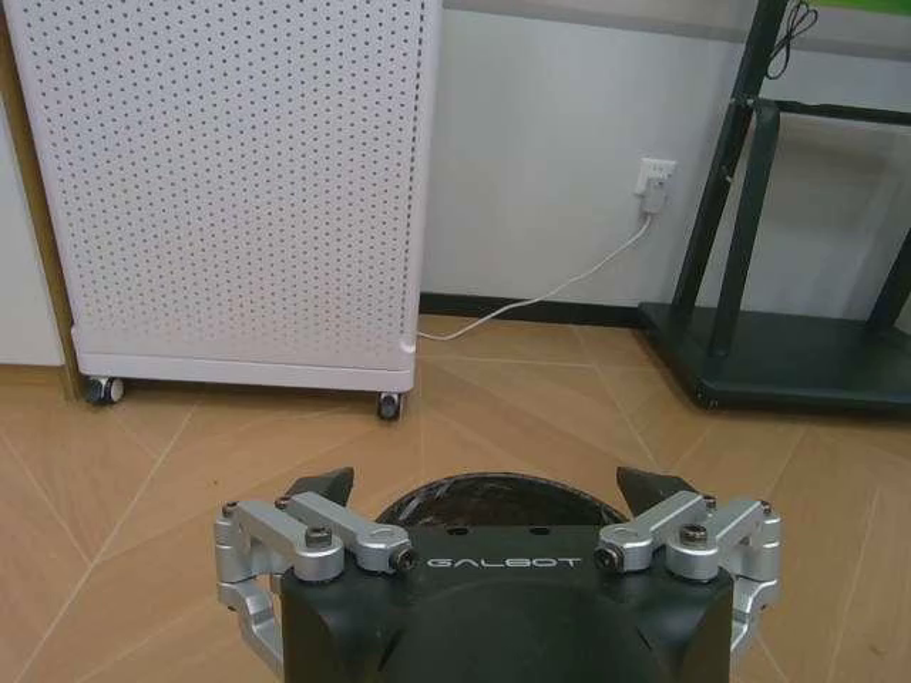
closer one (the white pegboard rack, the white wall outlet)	the white pegboard rack
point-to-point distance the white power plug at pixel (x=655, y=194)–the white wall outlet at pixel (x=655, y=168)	62mm
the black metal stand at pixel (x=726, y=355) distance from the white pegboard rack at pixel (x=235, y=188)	1005mm
